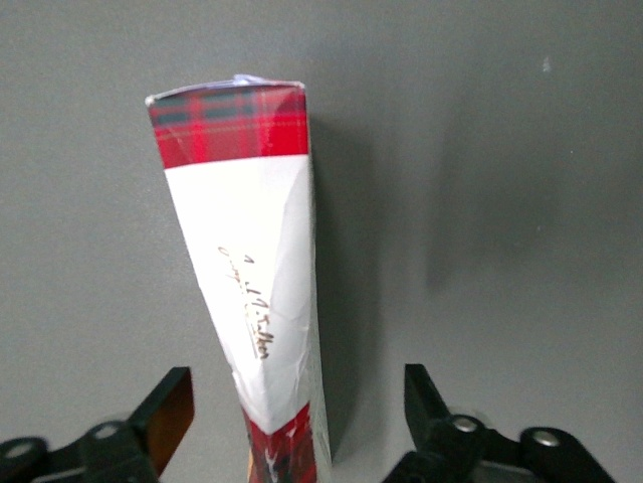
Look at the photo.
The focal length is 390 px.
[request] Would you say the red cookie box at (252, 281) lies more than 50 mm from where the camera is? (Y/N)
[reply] Y
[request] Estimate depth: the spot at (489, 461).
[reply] 98 mm or so.
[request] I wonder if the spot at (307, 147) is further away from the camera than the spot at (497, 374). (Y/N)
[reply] N
